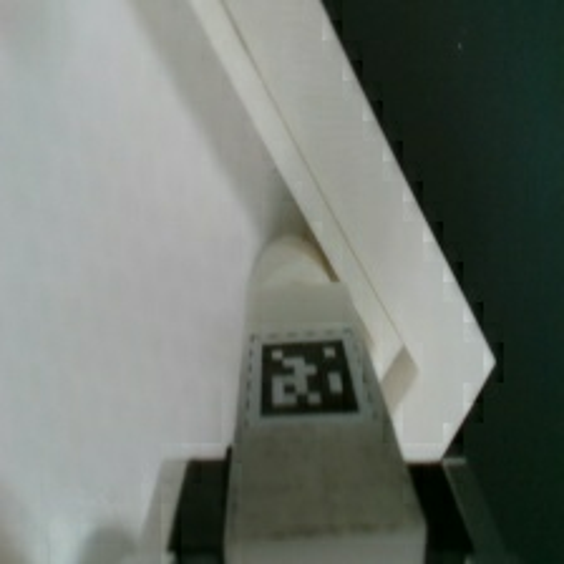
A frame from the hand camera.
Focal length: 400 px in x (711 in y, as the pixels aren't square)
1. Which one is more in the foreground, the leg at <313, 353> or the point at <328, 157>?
the leg at <313, 353>
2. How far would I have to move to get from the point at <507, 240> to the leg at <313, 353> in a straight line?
11.2 cm
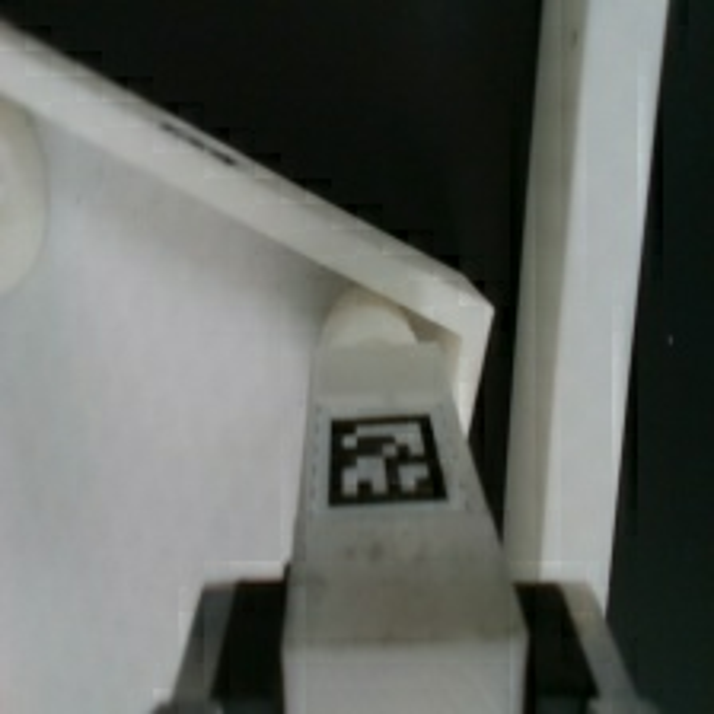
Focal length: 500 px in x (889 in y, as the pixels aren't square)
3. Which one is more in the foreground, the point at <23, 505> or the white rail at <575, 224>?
the white rail at <575, 224>
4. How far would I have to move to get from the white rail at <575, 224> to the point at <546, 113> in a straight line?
2.5 cm
